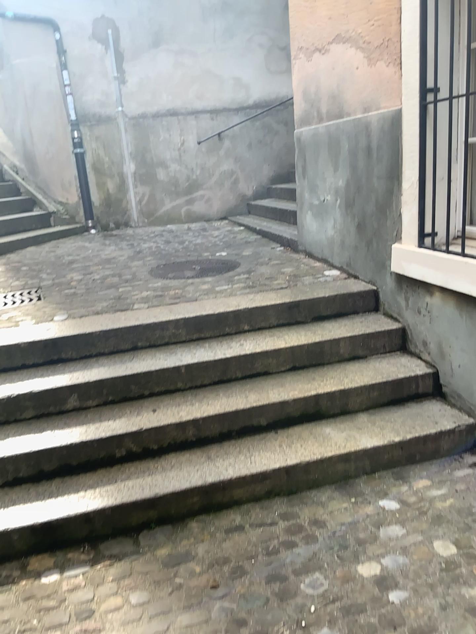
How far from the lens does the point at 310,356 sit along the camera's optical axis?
9.53 ft

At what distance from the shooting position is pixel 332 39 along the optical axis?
3385 millimetres

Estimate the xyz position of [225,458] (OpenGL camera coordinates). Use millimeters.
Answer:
(-51, -665, -2379)

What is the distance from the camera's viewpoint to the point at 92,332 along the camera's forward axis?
289 centimetres

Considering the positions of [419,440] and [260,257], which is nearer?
[419,440]

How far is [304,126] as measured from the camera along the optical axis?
3.97 meters

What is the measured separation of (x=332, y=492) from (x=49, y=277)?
2.81 m

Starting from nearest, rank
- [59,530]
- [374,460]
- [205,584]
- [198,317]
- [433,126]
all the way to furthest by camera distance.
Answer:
1. [205,584]
2. [59,530]
3. [374,460]
4. [433,126]
5. [198,317]

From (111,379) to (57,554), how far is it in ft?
2.88

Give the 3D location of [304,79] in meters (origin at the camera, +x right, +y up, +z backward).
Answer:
(0.50, 1.69, -3.87)

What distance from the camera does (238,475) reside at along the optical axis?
7.54 ft

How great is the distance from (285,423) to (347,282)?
1155mm

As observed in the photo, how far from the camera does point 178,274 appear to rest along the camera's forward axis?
12.3ft

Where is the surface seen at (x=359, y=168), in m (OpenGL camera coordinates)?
(0.76, 0.88, -3.29)

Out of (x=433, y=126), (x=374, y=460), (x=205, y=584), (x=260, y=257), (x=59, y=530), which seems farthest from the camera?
(x=260, y=257)

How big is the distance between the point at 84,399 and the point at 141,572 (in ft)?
3.20

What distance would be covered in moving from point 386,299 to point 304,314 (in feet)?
1.68

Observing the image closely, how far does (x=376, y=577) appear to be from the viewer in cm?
183

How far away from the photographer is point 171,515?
7.27 ft

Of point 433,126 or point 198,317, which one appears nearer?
point 433,126

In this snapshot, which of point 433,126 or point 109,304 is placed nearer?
point 433,126

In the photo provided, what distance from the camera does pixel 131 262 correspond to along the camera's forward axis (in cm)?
435

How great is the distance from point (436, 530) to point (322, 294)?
1.52 meters
